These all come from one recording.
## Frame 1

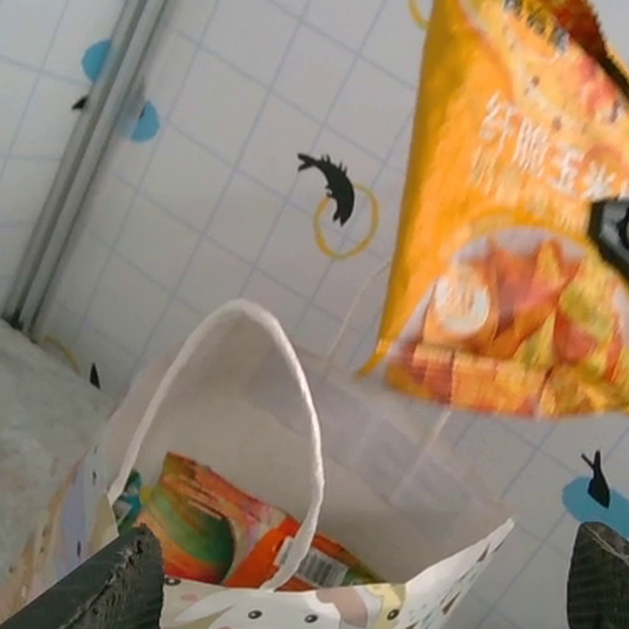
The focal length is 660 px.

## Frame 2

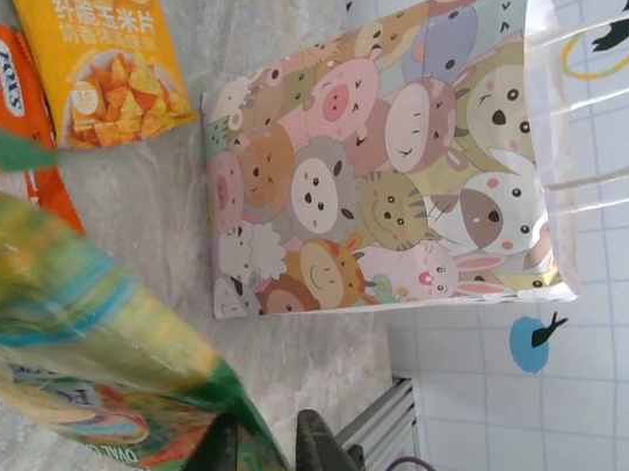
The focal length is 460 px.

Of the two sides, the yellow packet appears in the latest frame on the left.
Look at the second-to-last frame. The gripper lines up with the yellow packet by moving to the right.
